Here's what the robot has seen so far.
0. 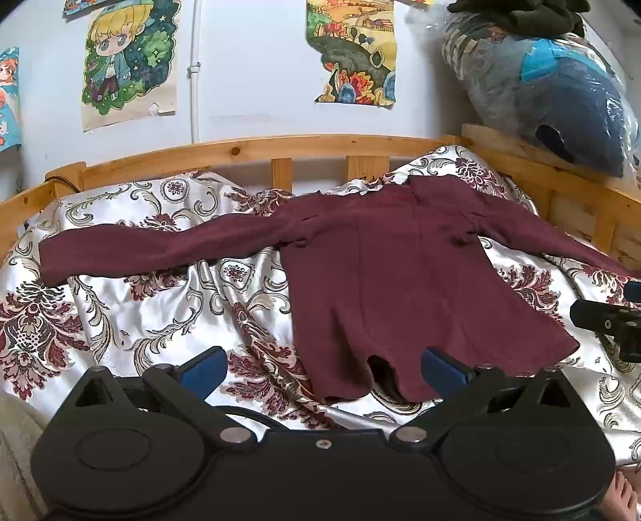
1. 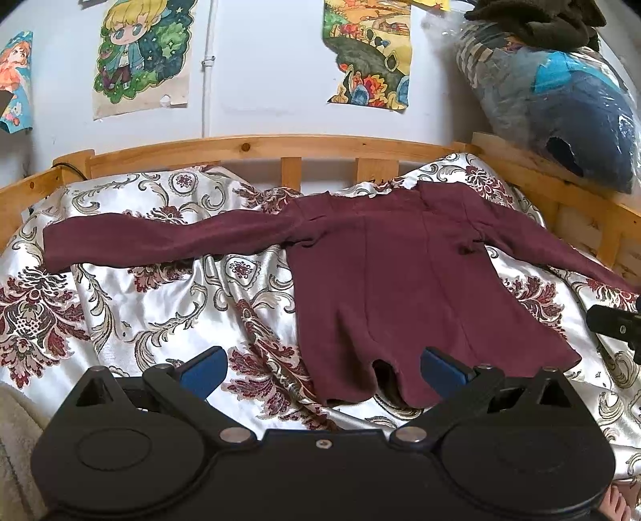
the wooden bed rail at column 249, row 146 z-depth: 61.0 centimetres
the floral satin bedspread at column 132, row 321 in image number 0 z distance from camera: 30.7 centimetres
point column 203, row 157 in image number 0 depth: 59.0 centimetres
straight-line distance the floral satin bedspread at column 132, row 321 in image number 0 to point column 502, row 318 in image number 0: 47.9 centimetres
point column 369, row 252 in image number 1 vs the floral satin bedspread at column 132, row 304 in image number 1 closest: the floral satin bedspread at column 132, row 304 in image number 1
